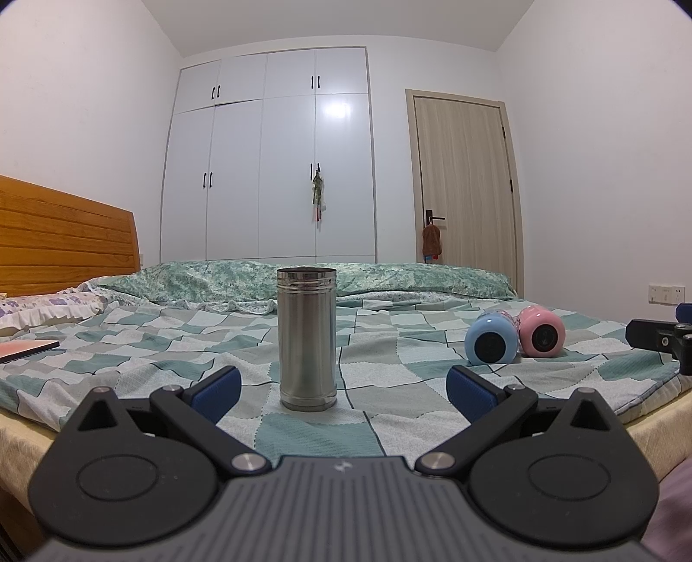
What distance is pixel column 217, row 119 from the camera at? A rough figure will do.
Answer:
230 centimeters
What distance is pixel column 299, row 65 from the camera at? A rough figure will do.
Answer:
229 centimeters
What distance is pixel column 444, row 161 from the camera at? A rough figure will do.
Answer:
234 centimeters
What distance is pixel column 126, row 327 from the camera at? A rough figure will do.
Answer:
73 centimeters
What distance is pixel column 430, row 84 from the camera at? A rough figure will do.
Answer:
231 centimeters
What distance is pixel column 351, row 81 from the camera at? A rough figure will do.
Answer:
230 centimeters
